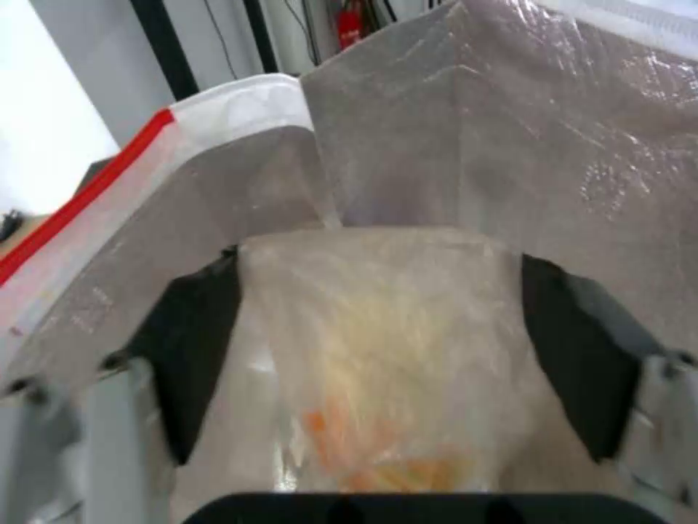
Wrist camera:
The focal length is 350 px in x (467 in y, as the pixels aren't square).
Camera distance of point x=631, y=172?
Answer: around 7.1 inches
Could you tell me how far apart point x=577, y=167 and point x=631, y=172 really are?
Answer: around 1.2 inches
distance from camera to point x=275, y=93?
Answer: around 9.6 inches
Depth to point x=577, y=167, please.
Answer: around 8.1 inches
